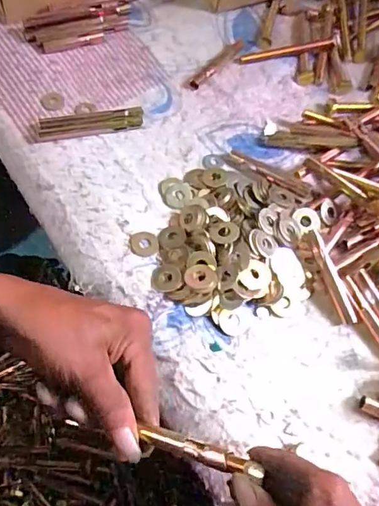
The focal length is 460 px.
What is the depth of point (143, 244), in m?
0.402
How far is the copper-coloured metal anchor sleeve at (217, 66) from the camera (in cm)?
49.8
